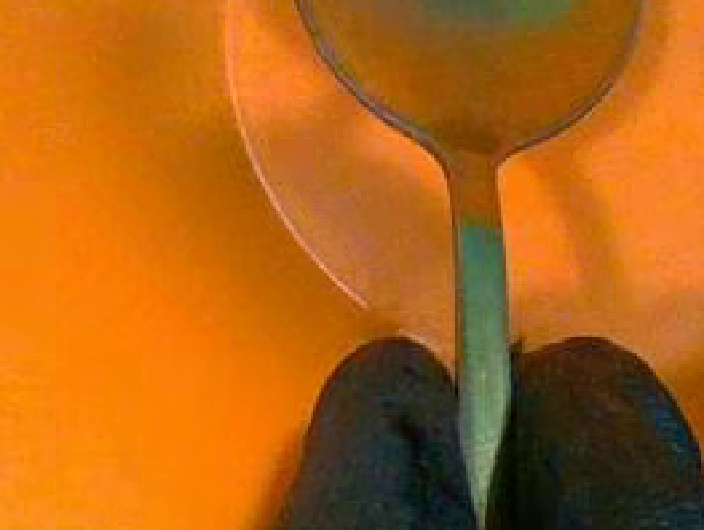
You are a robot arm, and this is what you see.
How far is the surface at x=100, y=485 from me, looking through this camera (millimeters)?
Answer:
97 millimetres
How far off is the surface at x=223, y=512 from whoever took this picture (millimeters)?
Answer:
101 millimetres
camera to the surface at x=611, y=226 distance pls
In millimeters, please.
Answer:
136 millimetres
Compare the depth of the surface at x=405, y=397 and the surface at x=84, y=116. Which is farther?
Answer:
the surface at x=84, y=116
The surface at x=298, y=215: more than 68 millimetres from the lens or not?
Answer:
yes
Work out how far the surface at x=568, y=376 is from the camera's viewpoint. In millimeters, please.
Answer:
84 millimetres
